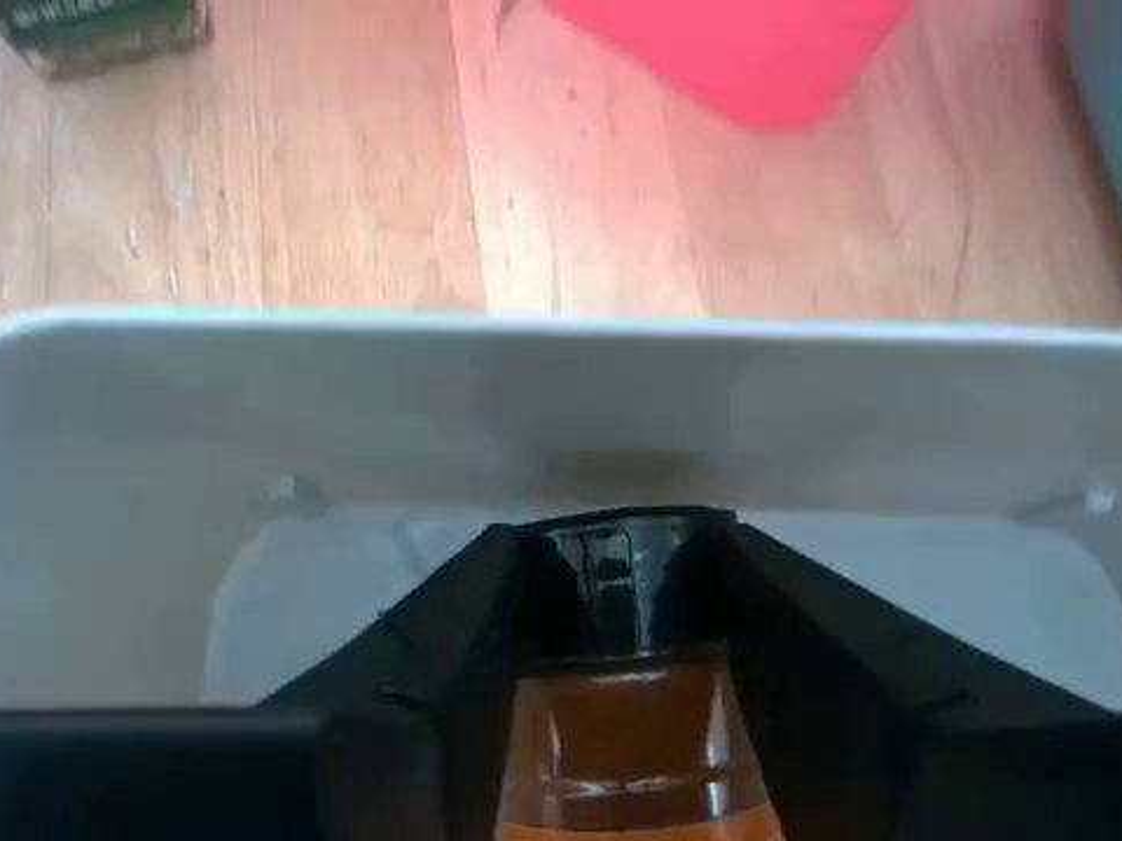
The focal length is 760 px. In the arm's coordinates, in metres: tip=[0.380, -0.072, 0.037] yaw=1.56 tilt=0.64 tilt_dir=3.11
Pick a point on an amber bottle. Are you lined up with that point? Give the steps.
Amber bottle: at (608, 737)
Where the gripper would land if it went straight down: (618, 550)
Gap right in the picture ≈ -0.004 m
Gap up in the picture ≈ -0.024 m
Picture right, in the arm's axes = (cos(yaw), sin(yaw)) = (cos(1.56), sin(1.56)) = (0.011, 1.000)
Picture up, in the arm's axes = (-sin(yaw), cos(yaw)) = (-1.000, 0.011)
Move = gap right * picture right + gap up * picture up = -0.004 * (0.011, 1.000) + (-0.024) * (-1.000, 0.011) = (0.024, -0.004) m
Goal = tip + move = (0.380, -0.072) + (0.024, -0.004) = (0.404, -0.076) m
Length of the move = sqrt(0.024^2 + (-0.004)^2) = 0.024 m
Lined up (within 0.02 m)? 0.024 >= 0.02, so no
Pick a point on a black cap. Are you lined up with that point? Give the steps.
Black cap: at (606, 573)
Where the gripper would land if it went straight down: (618, 550)
Gap right in the picture ≈ -0.004 m
Gap up in the picture ≈ -0.005 m
Picture right, in the arm's axes = (cos(yaw), sin(yaw)) = (cos(1.56), sin(1.56)) = (0.011, 1.000)
Picture up, in the arm's axes = (-sin(yaw), cos(yaw)) = (-1.000, 0.011)
Move = gap right * picture right + gap up * picture up = -0.004 * (0.011, 1.000) + (-0.005) * (-1.000, 0.011) = (0.005, -0.004) m
Goal = tip + move = (0.380, -0.072) + (0.005, -0.004) = (0.385, -0.076) m
Length of the move = sqrt(0.005^2 + (-0.004)^2) = 0.006 m
Lined up (within 0.02 m)? 0.006 < 0.02, so yes
